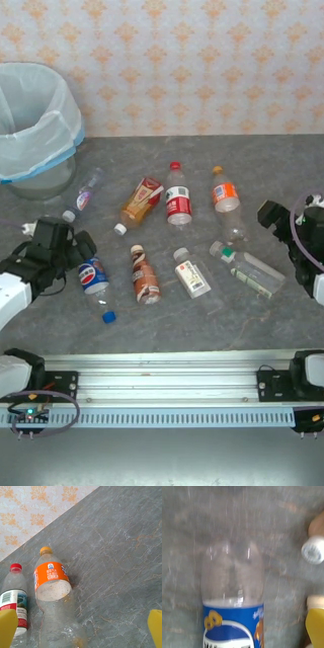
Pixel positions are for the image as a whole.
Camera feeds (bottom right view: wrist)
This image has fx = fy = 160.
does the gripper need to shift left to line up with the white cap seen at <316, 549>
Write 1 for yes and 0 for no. 0
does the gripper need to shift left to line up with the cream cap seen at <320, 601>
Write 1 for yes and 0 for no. 0
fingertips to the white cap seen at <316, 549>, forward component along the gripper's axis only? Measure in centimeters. About 11.0 centimeters
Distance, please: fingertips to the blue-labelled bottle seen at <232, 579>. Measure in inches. About 4.2 inches
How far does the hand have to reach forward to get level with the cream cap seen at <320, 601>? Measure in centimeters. About 9.2 centimeters
